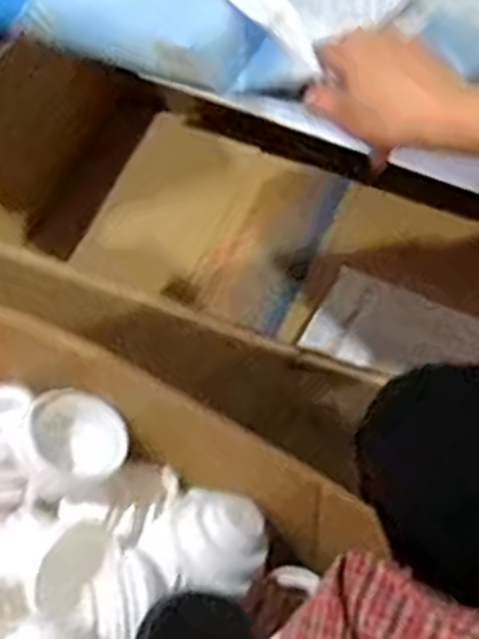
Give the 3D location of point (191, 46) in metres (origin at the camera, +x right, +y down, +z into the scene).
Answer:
(-0.032, -0.181, 0.596)

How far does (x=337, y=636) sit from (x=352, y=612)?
0.62 inches

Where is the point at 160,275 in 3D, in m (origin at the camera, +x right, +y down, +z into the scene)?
(-0.098, -0.054, 1.108)

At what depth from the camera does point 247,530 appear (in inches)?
26.26

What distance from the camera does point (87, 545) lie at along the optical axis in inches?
26.53

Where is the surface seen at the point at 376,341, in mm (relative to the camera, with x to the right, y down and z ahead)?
(154, 25, 1028)

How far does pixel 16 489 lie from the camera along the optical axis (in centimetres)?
74.6

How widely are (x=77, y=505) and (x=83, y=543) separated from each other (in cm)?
4.4

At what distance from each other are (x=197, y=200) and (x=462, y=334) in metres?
0.36

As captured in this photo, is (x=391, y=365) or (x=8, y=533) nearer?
(x=8, y=533)

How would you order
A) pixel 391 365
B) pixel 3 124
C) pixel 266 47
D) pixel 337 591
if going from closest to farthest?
pixel 337 591 < pixel 266 47 < pixel 391 365 < pixel 3 124

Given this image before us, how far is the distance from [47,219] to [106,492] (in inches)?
21.88

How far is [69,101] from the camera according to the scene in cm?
113.7

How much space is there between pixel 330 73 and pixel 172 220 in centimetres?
56.6

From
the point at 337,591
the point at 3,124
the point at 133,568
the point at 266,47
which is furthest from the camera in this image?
the point at 3,124

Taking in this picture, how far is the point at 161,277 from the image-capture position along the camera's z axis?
43.60 inches

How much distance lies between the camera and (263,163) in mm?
1154

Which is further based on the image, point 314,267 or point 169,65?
point 314,267

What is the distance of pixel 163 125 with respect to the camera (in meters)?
1.18

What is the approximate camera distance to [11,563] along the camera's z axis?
0.69 meters

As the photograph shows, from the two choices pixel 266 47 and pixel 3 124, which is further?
pixel 3 124

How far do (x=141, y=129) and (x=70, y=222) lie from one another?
0.515 feet

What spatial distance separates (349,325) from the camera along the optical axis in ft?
3.39
